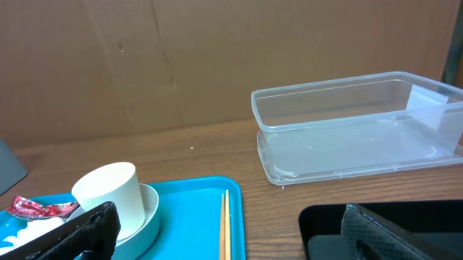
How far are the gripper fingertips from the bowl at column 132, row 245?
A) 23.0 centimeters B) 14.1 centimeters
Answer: A)
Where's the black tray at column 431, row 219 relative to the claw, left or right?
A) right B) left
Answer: A)
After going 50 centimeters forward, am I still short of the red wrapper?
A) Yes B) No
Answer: B)
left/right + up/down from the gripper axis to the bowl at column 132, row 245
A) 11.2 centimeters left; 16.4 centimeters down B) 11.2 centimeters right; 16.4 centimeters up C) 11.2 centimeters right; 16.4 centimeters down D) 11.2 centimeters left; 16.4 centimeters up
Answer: A)
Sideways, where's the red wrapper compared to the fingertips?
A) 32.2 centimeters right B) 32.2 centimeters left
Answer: B)
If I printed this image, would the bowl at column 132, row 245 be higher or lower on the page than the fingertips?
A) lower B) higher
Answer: A)
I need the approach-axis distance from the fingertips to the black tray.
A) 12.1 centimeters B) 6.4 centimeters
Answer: A)
